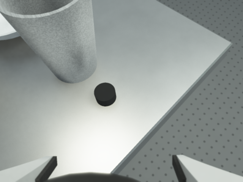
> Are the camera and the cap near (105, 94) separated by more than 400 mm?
No.
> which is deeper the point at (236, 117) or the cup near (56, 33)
The point at (236, 117).
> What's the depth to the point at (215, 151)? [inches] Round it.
42 in.
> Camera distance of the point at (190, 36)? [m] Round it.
0.27 m.
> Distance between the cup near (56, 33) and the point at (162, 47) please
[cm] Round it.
14 cm.
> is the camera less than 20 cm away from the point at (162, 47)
No.
